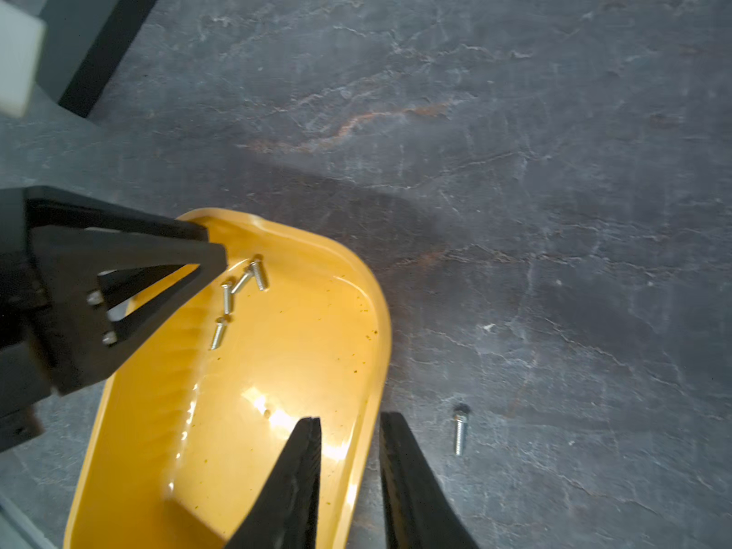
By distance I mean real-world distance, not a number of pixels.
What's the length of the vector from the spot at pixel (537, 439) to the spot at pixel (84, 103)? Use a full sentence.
The real-world distance between the spot at pixel (537, 439) and the spot at pixel (84, 103) is approximately 0.474 m.
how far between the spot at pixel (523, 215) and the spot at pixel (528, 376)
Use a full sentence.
The distance of the spot at pixel (523, 215) from the spot at pixel (528, 376) is about 0.093 m.
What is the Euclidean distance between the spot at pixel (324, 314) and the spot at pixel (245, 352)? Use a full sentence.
The straight-line distance between the spot at pixel (324, 314) and the spot at pixel (245, 352) is 0.070 m.
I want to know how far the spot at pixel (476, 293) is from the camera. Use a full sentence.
The spot at pixel (476, 293) appears at a camera distance of 0.203 m.
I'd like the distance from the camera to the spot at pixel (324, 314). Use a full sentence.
The spot at pixel (324, 314) lies at roughly 0.222 m from the camera.
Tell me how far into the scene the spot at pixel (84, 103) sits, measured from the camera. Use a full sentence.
The spot at pixel (84, 103) has a depth from the camera of 0.292 m.
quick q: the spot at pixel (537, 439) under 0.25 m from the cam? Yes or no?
Yes
